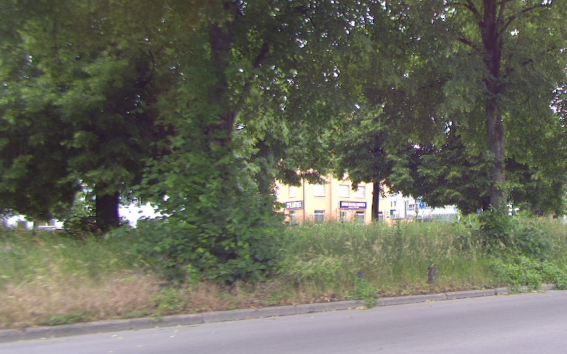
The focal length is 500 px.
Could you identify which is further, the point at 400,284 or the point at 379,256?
the point at 379,256

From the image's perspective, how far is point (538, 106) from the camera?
14.1m

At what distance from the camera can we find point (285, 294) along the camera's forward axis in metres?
8.02

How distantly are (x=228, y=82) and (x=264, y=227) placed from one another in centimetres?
255

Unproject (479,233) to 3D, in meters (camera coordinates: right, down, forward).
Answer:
(4.90, 1.35, 11.88)

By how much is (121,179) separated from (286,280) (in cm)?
711

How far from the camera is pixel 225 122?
9.55 metres

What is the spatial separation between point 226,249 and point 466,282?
466 centimetres

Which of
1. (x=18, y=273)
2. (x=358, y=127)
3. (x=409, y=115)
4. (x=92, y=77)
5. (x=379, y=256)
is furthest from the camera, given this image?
(x=358, y=127)

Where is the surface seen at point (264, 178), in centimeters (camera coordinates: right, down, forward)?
(-87, 7, 2478)

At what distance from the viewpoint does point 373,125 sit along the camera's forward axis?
28.9m

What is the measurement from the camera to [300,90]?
1021cm

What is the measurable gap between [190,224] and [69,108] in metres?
7.43

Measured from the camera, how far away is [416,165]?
27560mm

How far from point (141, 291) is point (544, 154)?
15.3 metres

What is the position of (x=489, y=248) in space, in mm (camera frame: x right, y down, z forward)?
(4846, 1614, 11146)

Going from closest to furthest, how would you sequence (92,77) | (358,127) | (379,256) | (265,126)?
(379,256)
(92,77)
(265,126)
(358,127)

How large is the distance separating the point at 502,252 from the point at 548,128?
7.90 meters

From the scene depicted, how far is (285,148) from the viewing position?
25.9m

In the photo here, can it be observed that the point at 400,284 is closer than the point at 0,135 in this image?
Yes

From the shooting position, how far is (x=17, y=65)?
9.29 meters

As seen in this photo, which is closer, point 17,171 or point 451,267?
point 451,267

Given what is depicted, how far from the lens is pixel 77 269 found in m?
8.05
